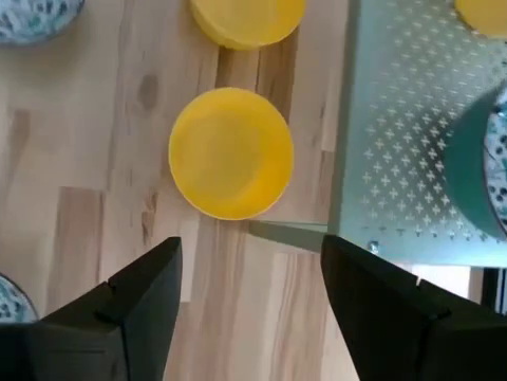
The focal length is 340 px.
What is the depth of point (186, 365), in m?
0.35
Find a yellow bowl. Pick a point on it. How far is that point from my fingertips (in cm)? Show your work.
Where the fingertips would meet: pixel (256, 249), depth ≈ 10.9 cm
Yellow bowl: pixel (230, 144), depth ≈ 35.8 cm
Ahead = object depth - fingertip depth = 35.8 - 10.9 = 24.9 cm
Right of the fingertips ≈ -0.3 cm
Down from the fingertips ≈ -6.7 cm
Distance = √(ahead² + right² + down²) = √(24.9² + (-0.3)² + (-6.7)²) = 25.8 cm
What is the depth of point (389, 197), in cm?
23.2
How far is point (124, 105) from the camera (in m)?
0.33
